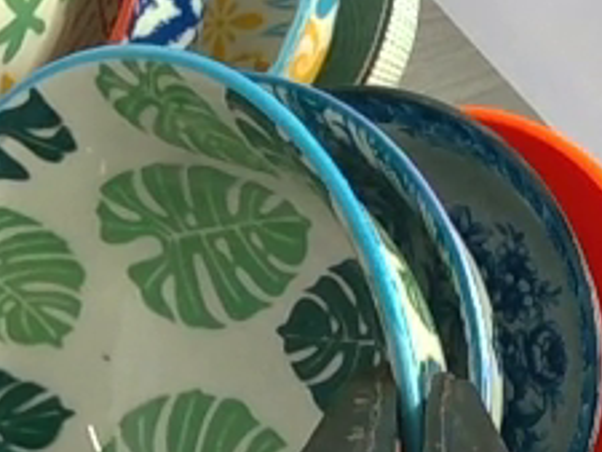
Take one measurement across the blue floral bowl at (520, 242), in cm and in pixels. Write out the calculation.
Real size ≈ 7.6 cm
Edge pixels: (419, 96), (591, 441)
Size in pixels = √((591 − 419)² + (441 − 96)²) = 385 px
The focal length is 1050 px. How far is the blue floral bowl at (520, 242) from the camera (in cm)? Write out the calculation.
Depth = focal length × real size ÷ size in pixels = 1050 × 7.6 ÷ 385 = 20.7 cm
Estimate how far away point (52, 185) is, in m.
0.184
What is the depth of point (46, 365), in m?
0.195
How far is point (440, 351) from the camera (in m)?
0.147
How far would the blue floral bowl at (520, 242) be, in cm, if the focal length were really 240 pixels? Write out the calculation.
Depth = focal length × real size ÷ size in pixels = 240 × 7.6 ÷ 385 = 4.7 cm
